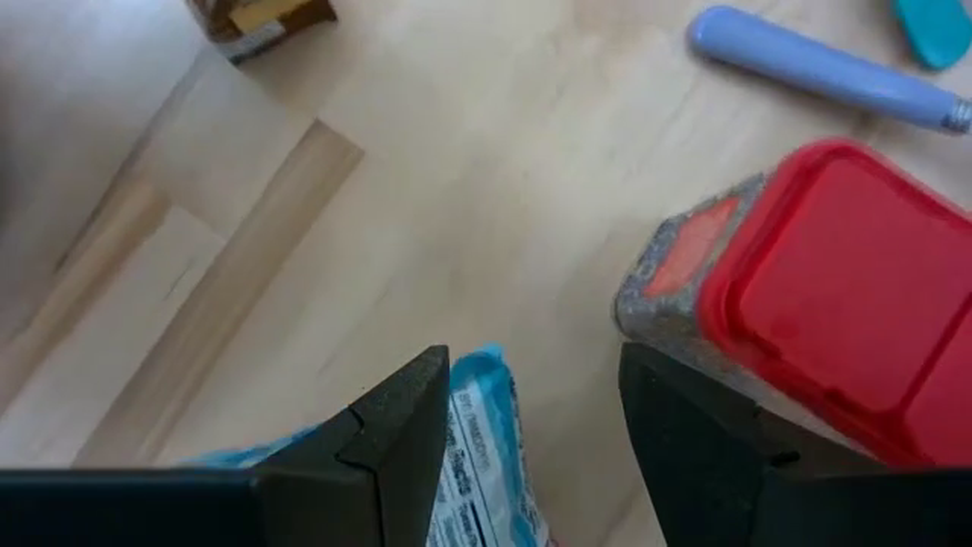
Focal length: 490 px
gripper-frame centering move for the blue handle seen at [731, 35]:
2.8 in to the right / 3.0 in up
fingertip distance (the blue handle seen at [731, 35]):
5.4 in
